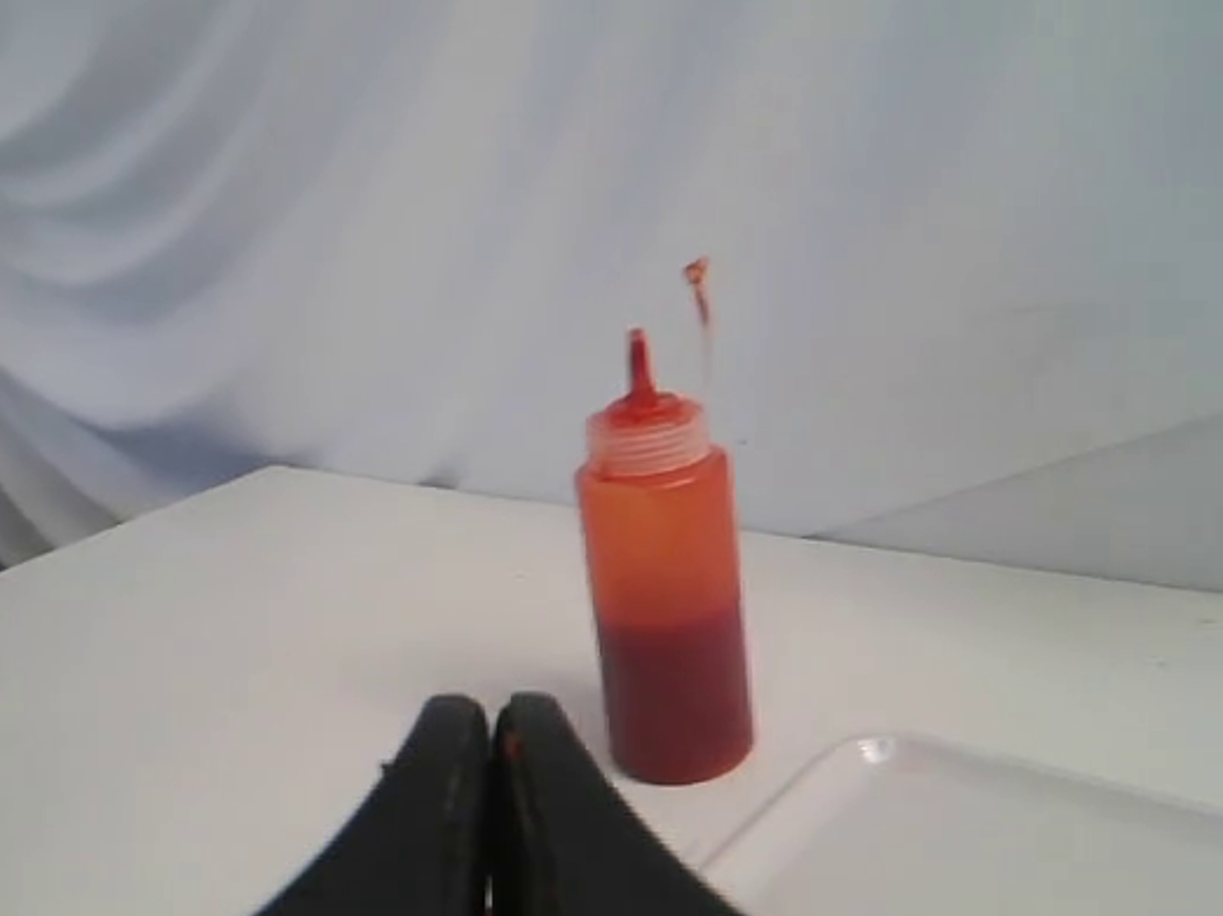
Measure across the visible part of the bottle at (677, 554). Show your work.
Real size ≈ 6.7 cm
Opposite edges: (586, 566), (739, 547)
Apparent size = √((739 − 586)² + (566 − 547)²) = 154 px
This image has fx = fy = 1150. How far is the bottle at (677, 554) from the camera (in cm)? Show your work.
Depth = focal length × real size ÷ apparent size = 1150 × 6.7 ÷ 154 = 50.0 cm
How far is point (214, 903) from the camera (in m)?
0.512
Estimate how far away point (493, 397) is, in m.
0.888
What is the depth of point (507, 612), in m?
0.741
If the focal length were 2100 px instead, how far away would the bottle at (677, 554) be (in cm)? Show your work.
Depth = focal length × real size ÷ apparent size = 2100 × 6.7 ÷ 154 = 91.4 cm
